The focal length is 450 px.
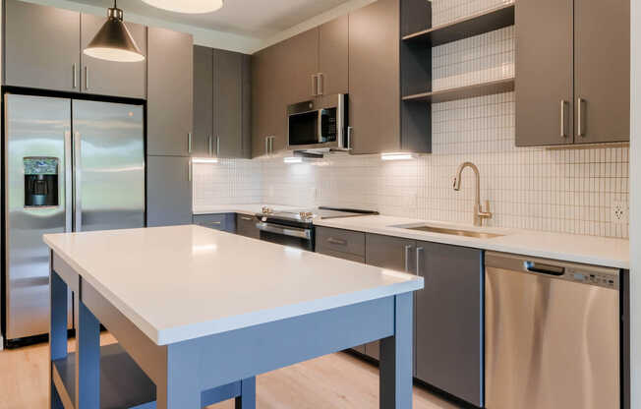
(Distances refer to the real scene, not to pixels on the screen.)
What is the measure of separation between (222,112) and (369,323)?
11.6 ft

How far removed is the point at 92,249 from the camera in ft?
5.81

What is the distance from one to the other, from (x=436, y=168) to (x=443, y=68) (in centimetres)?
68

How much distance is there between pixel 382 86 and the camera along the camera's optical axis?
304 centimetres

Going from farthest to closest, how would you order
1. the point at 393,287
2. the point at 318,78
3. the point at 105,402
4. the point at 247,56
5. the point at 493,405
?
1. the point at 247,56
2. the point at 318,78
3. the point at 493,405
4. the point at 105,402
5. the point at 393,287

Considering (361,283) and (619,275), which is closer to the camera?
(361,283)

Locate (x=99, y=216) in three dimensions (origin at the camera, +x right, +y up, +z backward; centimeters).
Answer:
(-167, -9, -339)

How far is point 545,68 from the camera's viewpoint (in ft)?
7.01

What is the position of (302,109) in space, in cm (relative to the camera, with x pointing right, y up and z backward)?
(-15, 78, -366)

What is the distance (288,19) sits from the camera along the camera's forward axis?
433 cm

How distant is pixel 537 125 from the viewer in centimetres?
217

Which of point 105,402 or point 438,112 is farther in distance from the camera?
point 438,112

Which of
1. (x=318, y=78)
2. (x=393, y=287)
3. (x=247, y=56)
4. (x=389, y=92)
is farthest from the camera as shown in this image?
(x=247, y=56)

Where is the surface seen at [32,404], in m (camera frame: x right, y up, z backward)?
(-1.53, -1.06, -2.38)

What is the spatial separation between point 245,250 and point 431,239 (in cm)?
107

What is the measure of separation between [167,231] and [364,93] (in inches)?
65.9

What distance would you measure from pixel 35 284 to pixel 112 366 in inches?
65.8

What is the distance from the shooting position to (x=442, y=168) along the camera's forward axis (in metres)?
3.06

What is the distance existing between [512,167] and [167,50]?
2842mm

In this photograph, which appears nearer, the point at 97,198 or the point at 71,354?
the point at 71,354

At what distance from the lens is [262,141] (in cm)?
429

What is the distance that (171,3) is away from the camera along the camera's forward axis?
1755 millimetres

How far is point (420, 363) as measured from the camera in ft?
8.16
